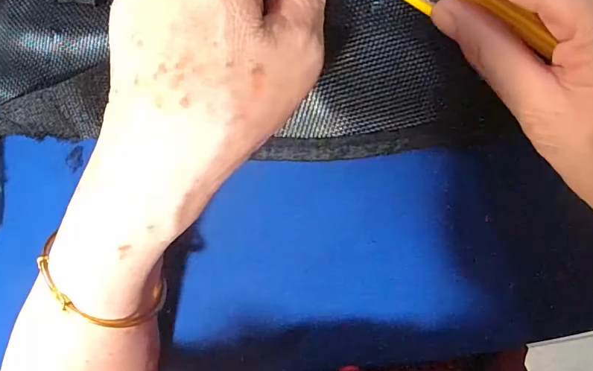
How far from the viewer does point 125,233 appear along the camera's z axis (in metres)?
0.157

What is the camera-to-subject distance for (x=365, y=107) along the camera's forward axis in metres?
0.220

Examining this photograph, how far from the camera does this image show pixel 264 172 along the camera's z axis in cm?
23.6

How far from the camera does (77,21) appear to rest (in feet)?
0.699

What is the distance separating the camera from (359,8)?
20.8 centimetres

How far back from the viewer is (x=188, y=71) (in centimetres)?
14.2

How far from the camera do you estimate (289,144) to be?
0.228m

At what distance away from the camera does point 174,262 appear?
253 millimetres

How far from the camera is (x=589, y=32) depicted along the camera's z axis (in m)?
0.109
